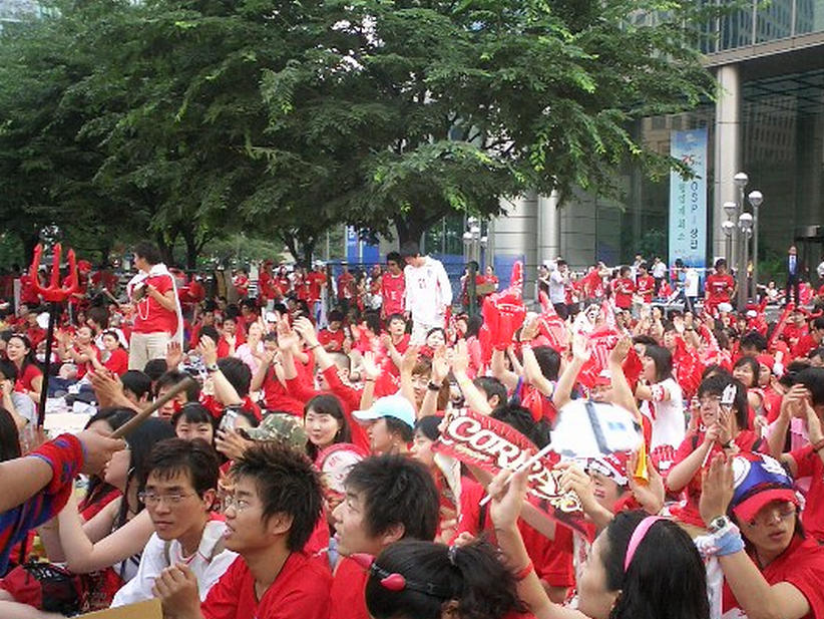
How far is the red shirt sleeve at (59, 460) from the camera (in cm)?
195.0
